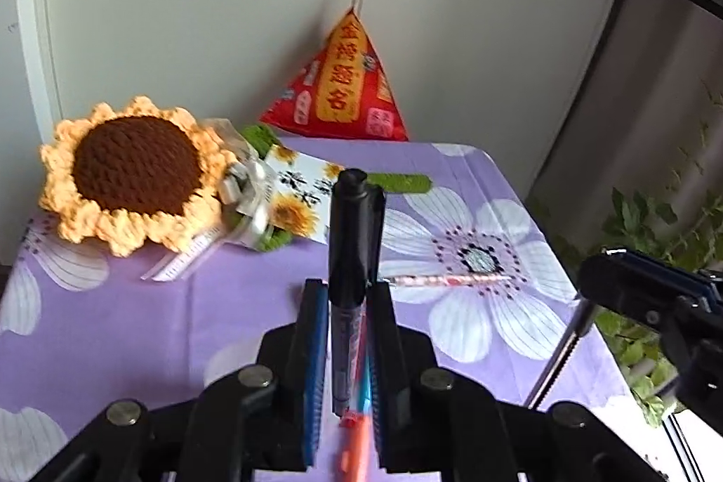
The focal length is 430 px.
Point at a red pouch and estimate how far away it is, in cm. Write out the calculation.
Pixel: (340, 95)
Edges: (307, 65), (398, 140)
Apparent size = √((398 - 307)² + (140 - 65)²) = 118 px
True size ≈ 17.9 cm
Depth = focal length · true size / apparent size = 430 · 17.9 / 118 = 65.2 cm
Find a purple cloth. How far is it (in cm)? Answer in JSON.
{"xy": [87, 334], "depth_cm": 29.3}
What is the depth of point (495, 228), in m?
0.494
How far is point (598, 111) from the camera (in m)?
0.879
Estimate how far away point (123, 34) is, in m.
0.591
